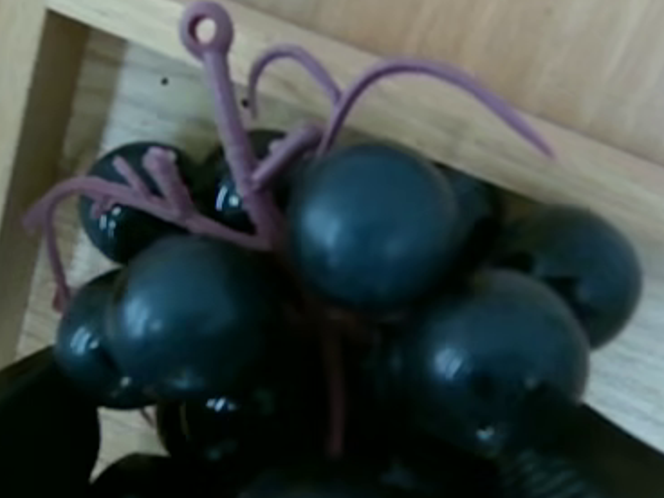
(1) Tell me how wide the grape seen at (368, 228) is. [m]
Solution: The grape seen at (368, 228) is roughly 0.019 metres across.
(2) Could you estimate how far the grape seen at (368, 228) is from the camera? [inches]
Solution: The grape seen at (368, 228) sits 2.9 inches from the camera.
